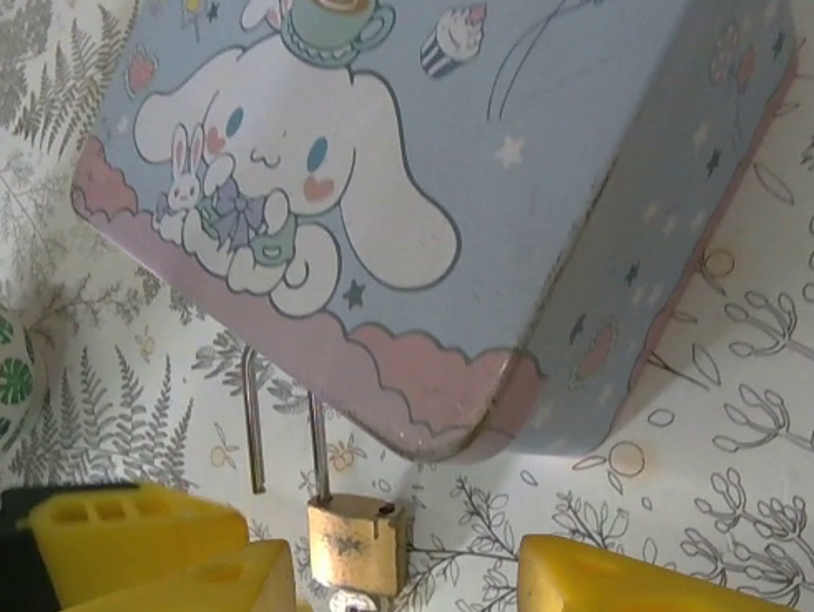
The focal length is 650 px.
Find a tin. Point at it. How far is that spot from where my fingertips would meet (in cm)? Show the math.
Where the fingertips would meet: pixel (406, 569), depth ≈ 9.3 cm
Tin: pixel (527, 173), depth ≈ 11.5 cm
Forward = object depth - fingertip depth = 11.5 - 9.3 = 2.2 cm
Right of the fingertips ≈ 2.2 cm
Down from the fingertips ≈ -6.2 cm
Straight-line distance = √(forward² + right² + down²) = √(2.2² + 2.2² + (-6.2)²) = 6.9 cm
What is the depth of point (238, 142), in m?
0.160
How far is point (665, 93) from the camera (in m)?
0.111
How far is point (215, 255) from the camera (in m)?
0.159
